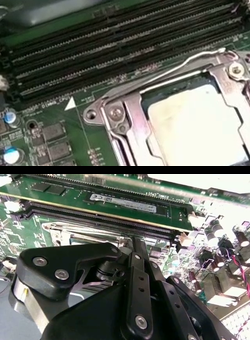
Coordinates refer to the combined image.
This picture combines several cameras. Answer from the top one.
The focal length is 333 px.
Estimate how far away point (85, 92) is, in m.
0.184
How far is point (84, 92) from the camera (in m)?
0.184
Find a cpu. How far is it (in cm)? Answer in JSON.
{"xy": [196, 131], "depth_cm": 16.8}
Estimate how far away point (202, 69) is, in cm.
18.2
